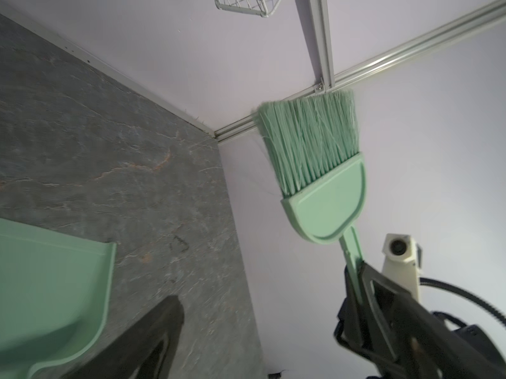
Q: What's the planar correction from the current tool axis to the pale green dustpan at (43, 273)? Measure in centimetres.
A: Left by 25.2 cm; down by 9.0 cm.
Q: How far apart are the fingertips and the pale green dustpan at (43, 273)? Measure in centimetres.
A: 28.7 cm.
